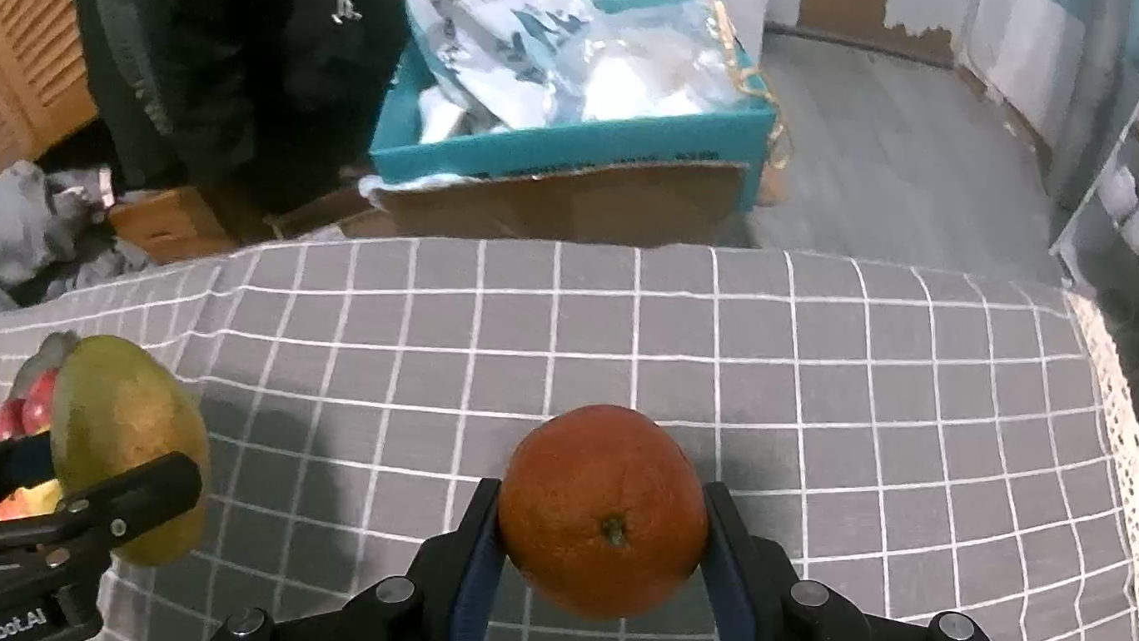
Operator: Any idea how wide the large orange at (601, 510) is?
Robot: approx. 4.2 centimetres
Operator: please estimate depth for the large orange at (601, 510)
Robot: approx. 8.6 centimetres
